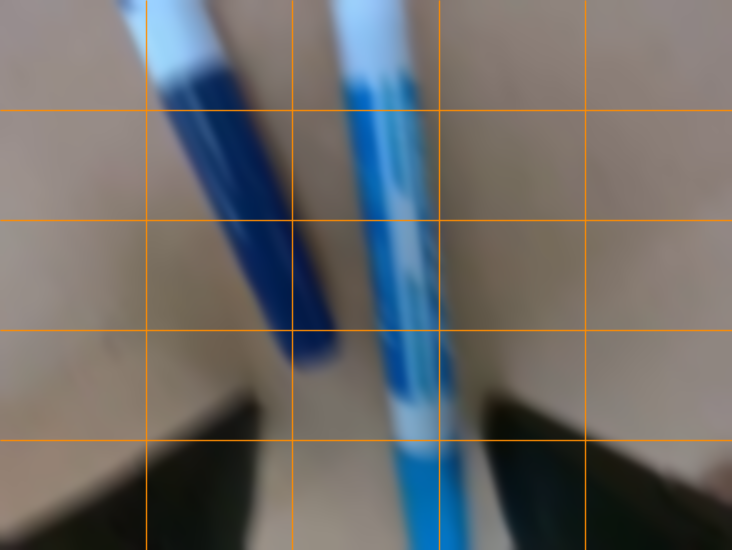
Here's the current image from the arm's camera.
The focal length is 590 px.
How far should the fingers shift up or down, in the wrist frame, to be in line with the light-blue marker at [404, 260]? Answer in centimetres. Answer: 3.4 up
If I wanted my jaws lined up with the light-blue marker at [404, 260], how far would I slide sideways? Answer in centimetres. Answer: 0.5 to the right
